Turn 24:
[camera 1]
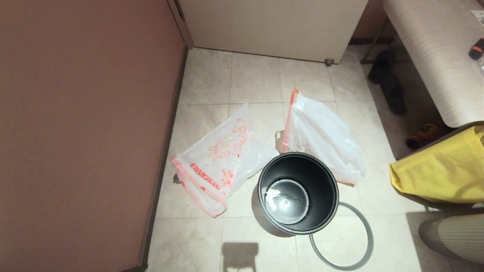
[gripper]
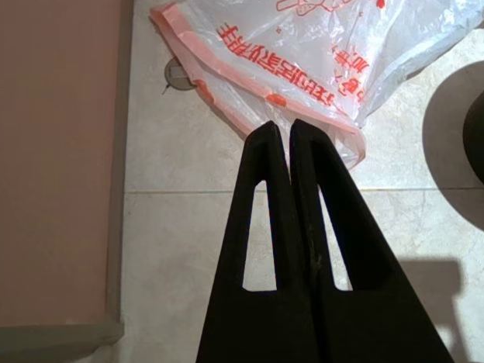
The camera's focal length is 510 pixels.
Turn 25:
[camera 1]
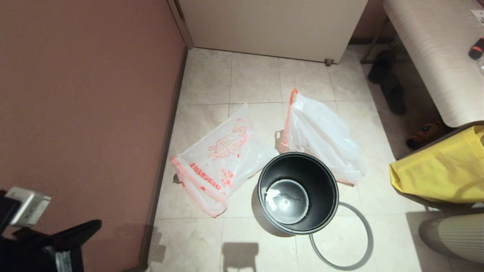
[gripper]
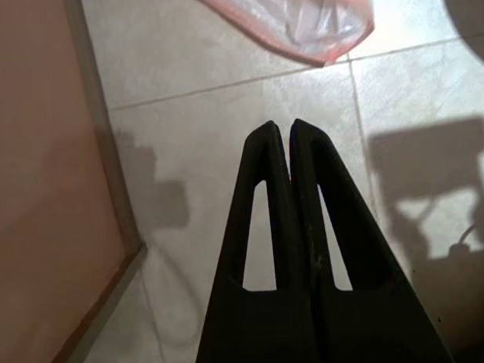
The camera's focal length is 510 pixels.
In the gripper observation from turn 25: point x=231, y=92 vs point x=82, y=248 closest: point x=82, y=248
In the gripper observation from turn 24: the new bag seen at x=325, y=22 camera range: 726 mm
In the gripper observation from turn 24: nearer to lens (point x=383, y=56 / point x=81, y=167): point x=81, y=167
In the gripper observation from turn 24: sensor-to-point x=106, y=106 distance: 612 mm
